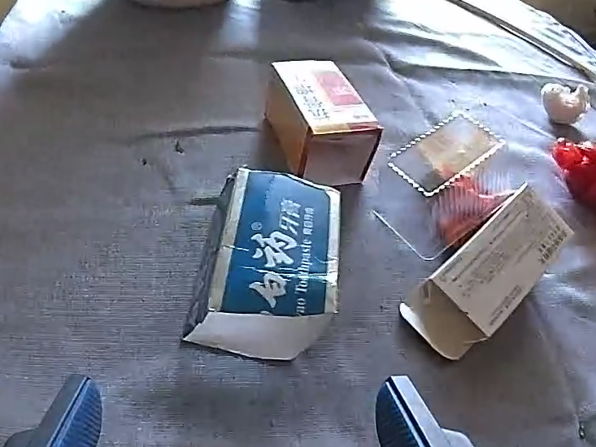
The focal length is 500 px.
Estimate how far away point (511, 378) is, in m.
0.238
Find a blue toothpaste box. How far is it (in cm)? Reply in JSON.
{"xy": [269, 271], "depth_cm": 22.4}
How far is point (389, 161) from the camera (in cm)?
34.0
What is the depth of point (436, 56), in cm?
45.6
